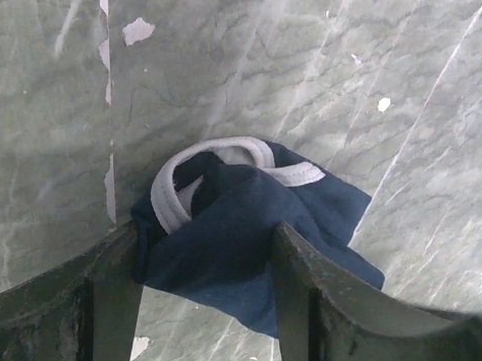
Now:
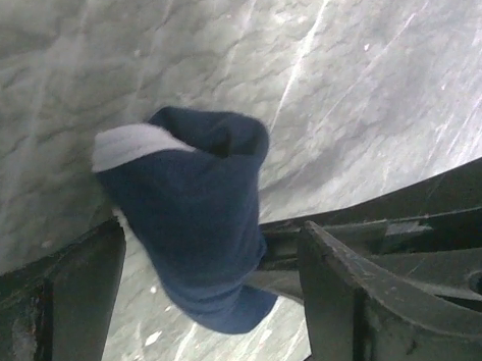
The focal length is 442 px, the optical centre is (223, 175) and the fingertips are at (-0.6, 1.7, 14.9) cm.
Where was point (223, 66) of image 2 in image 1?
[394, 36]
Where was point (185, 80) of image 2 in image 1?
[361, 43]
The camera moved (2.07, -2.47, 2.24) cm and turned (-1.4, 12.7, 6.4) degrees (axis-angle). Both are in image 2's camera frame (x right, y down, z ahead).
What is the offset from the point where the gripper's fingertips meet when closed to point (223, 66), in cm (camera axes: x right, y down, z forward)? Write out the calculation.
In image 1: (394, 36)
Lens distortion: small
With the camera's turn undone = (394, 36) rotated by (1.4, -12.7, -6.4) degrees = (274, 20)
Disparity in x = 274 - 223 = 51 px
Pixels from centre = 274 - 223 = 51 px
Depth = (focal length * move right - pixels from centre * move ahead) / disparity = (442 * 2.07 - 51 * 2.24) / 51 = (914.94 - 114.24) / 51 = 800.7 / 51 = 15.7 cm
Right of the camera = (x - centre x) * depth / focal length = (223 - 223) * 15.7 / 442 = 0.0 cm
Down from the camera = (y - centre y) * depth / focal length = (66 - 175) * 15.7 / 442 = -3.9 cm
From the fingertips = (right, down, depth) - fingertips = (0.0, -3.9, 15.7) - (-0.6, 1.7, 14.9) = (0.6, -5.6, 0.8) cm
Is that point where the fingertips would close? no
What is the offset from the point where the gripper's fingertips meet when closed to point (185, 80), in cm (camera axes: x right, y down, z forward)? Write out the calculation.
In image 1: (361, 43)
Lens distortion: small
With the camera's turn undone = (361, 43) rotated by (1.4, -12.7, -6.4) degrees = (244, 28)
Disparity in x = 244 - 185 = 59 px
Pixels from centre = 244 - 223 = 21 px
Depth = (focal length * move right - pixels from centre * move ahead) / disparity = (442 * 2.07 - 21 * 2.24) / 59 = (914.94 - 47.04) / 59 = 867.9 / 59 = 14.7 cm
Right of the camera = (x - centre x) * depth / focal length = (185 - 223) * 14.7 / 442 = -1.3 cm
Down from the camera = (y - centre y) * depth / focal length = (80 - 175) * 14.7 / 442 = -3.2 cm
From the fingertips = (right, down, depth) - fingertips = (-1.3, -3.2, 14.7) - (-0.6, 1.7, 14.9) = (-0.7, -4.9, -0.2) cm
Is that point where the fingertips would close? no
